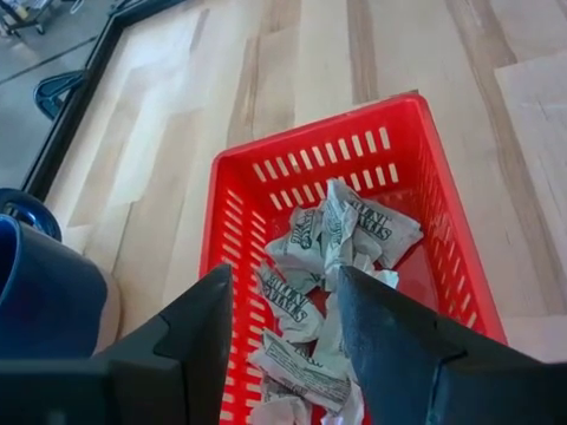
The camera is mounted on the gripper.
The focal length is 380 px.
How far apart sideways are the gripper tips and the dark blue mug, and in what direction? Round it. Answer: Compared with the fingertips, the dark blue mug sits off to the side by 13 centimetres to the left.
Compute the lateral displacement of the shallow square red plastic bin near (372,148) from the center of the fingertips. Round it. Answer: Relative to the jaws, the side-to-side position of the shallow square red plastic bin is 5 centimetres to the right.
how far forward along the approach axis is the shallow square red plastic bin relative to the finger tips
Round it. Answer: Moving straight along its axis, the tool tip reaches the level of the shallow square red plastic bin after 11 centimetres.
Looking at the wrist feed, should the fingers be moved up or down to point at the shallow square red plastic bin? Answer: In the camera picture, the jaws need to travel toward the shallow square red plastic bin by going up.
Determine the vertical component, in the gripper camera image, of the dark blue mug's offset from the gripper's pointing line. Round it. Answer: In the gripper frame, the vertical correction needed to align with the dark blue mug is 5 centimetres down.
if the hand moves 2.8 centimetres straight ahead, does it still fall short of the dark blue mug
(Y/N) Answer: Y
